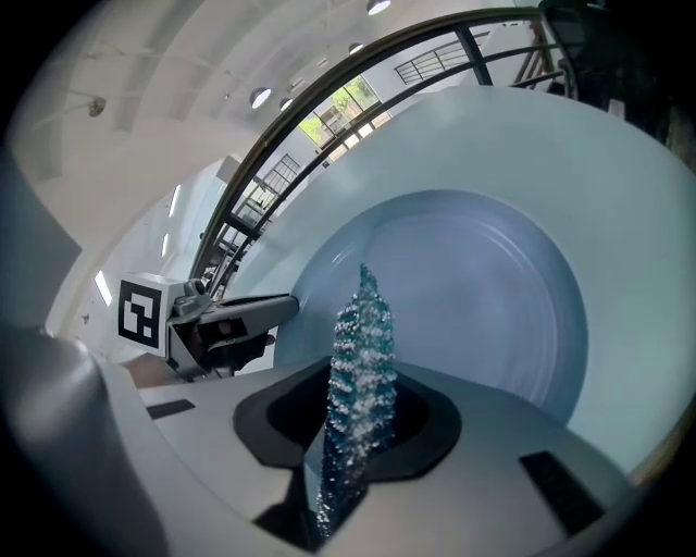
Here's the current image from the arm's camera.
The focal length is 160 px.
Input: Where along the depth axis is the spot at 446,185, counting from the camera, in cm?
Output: Its depth is about 17.5cm.
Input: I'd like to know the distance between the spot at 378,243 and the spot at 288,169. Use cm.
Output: Somewhere around 670.0cm.
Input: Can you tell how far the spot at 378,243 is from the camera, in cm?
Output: About 18.0cm from the camera.
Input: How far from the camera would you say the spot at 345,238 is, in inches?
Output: 7.7in or so.
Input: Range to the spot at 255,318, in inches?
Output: It's roughly 6.1in from the lens.
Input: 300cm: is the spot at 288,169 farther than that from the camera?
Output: yes
